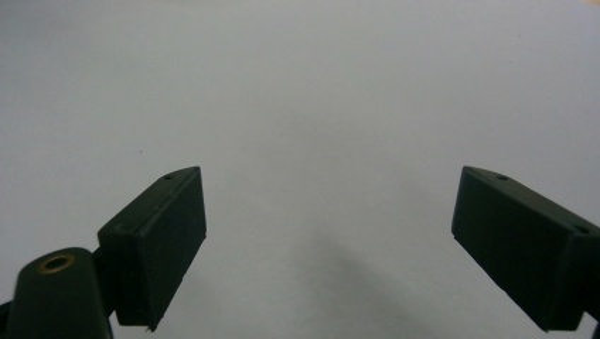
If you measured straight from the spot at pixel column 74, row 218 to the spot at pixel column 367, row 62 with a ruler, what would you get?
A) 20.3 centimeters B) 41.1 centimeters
A) 20.3 centimeters
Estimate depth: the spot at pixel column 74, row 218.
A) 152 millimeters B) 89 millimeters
A) 152 millimeters
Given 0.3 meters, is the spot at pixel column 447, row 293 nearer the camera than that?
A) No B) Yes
B) Yes
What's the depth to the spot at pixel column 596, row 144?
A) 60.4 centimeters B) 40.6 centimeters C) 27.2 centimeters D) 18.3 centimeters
D) 18.3 centimeters
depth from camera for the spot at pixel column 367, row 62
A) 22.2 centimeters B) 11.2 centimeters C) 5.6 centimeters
A) 22.2 centimeters
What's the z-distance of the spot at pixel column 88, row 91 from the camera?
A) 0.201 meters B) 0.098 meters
A) 0.201 meters
